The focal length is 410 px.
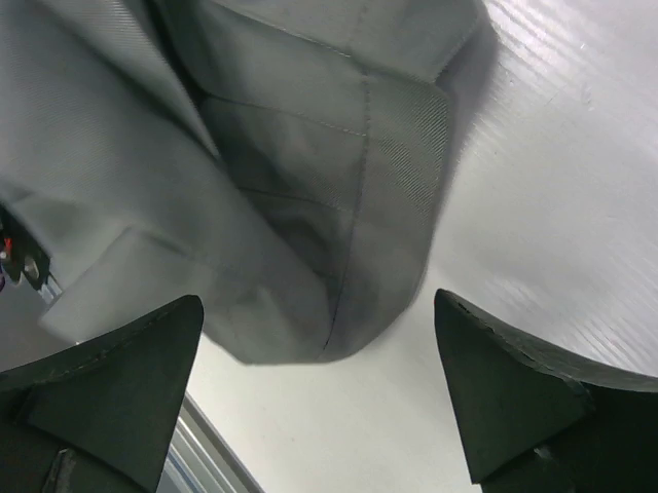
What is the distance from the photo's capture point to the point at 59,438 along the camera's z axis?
7.2 centimetres

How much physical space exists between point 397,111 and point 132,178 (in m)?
0.109

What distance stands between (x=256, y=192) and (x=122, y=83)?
0.078 meters

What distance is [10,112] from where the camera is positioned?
0.146 m

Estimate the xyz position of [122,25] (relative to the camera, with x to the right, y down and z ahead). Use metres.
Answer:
(-0.086, -0.093, 0.166)

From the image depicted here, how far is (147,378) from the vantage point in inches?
4.17

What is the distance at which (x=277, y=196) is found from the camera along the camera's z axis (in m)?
0.215

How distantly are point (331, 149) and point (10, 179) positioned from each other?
0.129 meters

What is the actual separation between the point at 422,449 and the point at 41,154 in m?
0.225

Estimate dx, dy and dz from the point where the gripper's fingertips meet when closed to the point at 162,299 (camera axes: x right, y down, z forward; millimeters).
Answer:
(-62, 1, 13)

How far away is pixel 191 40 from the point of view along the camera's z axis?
20.8cm

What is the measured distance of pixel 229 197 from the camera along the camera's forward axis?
6.80 inches

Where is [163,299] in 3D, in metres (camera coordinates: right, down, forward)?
(-0.067, 0.020, 0.162)

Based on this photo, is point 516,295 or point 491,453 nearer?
point 491,453

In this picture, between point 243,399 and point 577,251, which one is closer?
point 577,251

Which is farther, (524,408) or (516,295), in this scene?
(516,295)

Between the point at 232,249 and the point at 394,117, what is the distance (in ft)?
0.286

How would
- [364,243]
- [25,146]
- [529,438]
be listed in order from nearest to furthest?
[529,438], [25,146], [364,243]

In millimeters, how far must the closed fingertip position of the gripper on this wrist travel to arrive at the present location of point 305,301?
40

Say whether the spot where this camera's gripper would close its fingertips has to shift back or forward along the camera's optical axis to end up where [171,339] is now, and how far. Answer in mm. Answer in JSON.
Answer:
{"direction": "back", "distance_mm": 28}

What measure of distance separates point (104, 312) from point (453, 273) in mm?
147

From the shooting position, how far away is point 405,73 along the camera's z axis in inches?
6.20

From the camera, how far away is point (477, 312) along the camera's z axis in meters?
0.118

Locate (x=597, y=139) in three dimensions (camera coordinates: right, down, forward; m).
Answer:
(0.093, -0.038, 0.139)

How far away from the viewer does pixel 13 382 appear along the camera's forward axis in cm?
7.2

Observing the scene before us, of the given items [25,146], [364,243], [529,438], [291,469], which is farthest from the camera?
[291,469]

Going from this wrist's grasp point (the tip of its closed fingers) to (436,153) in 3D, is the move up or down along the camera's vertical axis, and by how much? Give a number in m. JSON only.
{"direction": "up", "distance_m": 0.059}
